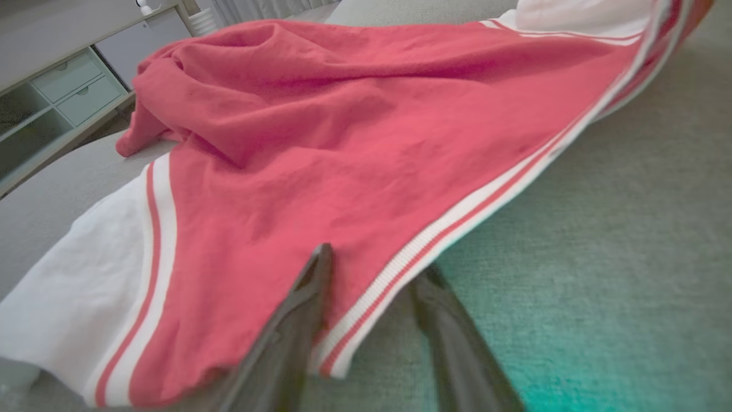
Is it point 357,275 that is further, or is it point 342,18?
point 342,18

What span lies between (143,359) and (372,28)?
0.25 meters

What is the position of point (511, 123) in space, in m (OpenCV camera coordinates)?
(0.064, -0.047, 0.124)

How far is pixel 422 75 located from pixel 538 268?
131mm

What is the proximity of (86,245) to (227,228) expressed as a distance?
75 mm

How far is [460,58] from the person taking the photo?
15.9cm

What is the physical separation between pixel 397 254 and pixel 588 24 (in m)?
0.20

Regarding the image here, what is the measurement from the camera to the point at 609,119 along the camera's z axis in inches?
4.75

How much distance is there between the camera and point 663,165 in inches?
3.91

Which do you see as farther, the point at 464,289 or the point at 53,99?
the point at 53,99

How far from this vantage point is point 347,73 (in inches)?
6.63

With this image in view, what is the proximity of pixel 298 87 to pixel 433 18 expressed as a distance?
367mm

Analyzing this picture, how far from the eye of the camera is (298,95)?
172mm

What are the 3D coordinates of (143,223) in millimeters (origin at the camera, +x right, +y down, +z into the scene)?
(-110, -3, 137)

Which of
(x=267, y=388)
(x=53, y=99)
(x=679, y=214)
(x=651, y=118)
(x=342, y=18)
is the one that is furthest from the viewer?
(x=53, y=99)

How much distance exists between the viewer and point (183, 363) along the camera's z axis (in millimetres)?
93

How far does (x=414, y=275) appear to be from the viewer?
8.6 cm

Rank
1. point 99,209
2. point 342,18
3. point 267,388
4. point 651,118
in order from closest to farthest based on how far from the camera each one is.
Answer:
point 267,388, point 651,118, point 99,209, point 342,18

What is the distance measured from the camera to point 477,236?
0.10 metres

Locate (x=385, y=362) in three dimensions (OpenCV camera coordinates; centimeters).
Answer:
(0.6, 4.1, 8.6)

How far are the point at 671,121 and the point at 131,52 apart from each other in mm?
2732

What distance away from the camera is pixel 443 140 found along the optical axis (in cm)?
12.8

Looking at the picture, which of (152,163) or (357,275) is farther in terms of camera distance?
(152,163)
